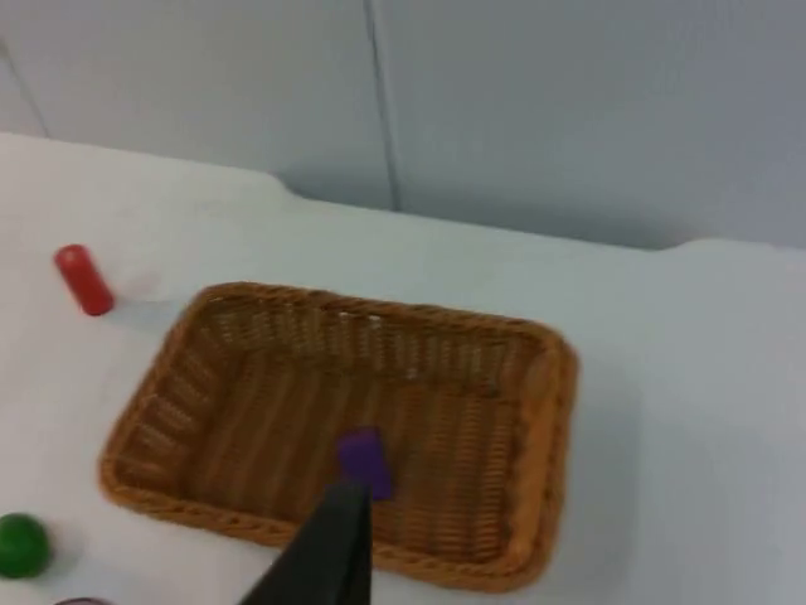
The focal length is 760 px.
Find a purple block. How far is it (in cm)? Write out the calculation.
Location: (364, 459)
Opposite edges: (342, 472), (386, 460)
Span in pixels = sqrt((386 - 342)^2 + (472 - 460)^2) = 46 px
Physical span ≈ 3.1 cm
Depth = focal length * physical span / span in pixels = 760 * 3.1 / 46 = 51.2 cm
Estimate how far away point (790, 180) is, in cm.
61.1
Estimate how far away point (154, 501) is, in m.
0.485
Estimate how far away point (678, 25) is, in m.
0.546
